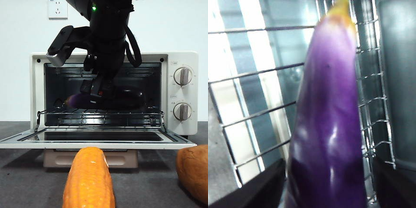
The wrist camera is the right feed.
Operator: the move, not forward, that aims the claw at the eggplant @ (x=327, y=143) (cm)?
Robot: 0.2 left and 1.7 up
